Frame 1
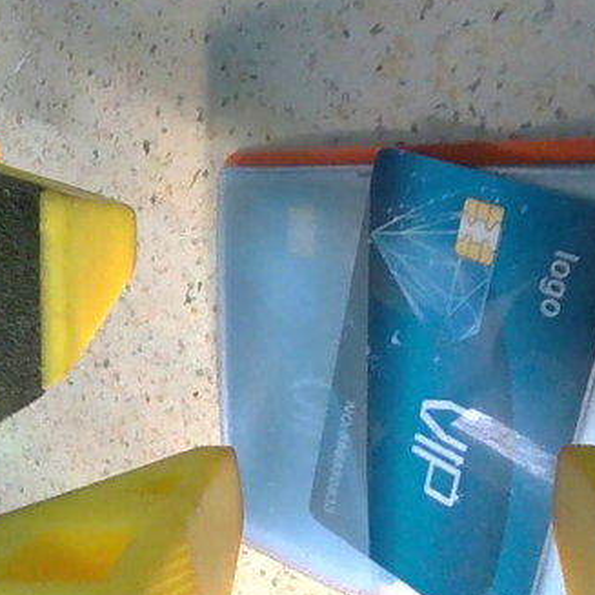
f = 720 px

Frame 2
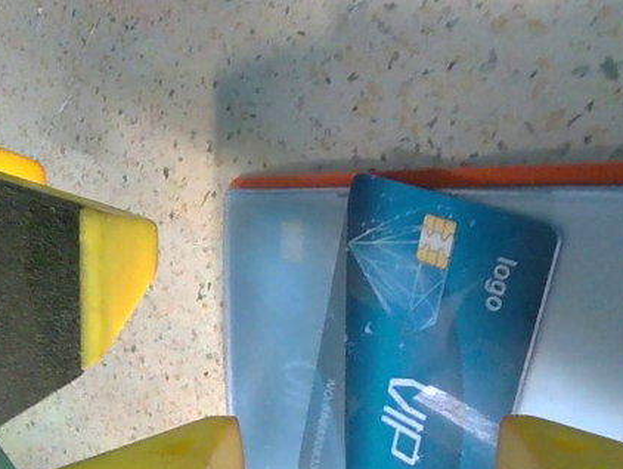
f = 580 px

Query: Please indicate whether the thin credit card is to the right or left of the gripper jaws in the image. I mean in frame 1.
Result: right
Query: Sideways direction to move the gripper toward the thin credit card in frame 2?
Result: right
